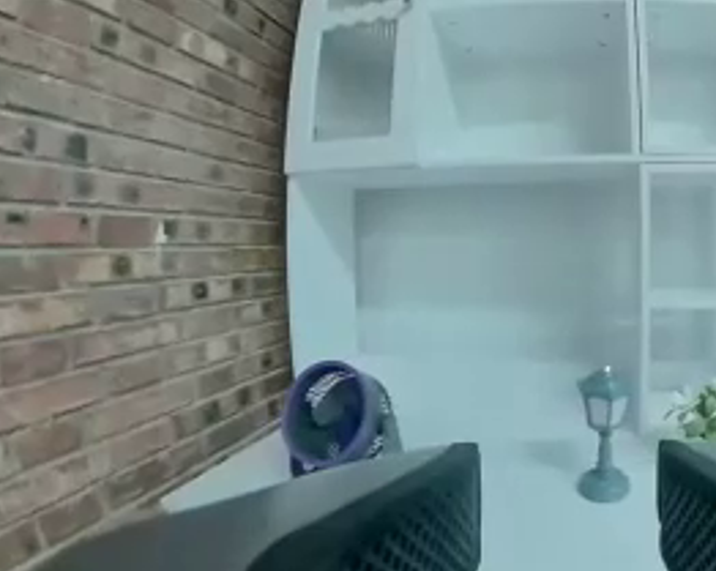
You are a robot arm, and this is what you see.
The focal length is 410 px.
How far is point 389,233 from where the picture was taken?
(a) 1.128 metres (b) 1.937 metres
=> (a) 1.128 metres
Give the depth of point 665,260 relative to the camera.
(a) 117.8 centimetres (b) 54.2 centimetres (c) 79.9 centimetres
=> (c) 79.9 centimetres
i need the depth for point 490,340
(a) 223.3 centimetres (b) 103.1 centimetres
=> (b) 103.1 centimetres
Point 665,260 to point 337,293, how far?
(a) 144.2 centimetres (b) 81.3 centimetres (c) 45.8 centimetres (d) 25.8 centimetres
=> (b) 81.3 centimetres
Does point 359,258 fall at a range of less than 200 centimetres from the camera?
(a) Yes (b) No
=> (a) Yes
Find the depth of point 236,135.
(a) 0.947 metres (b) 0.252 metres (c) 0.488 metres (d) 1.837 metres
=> (a) 0.947 metres
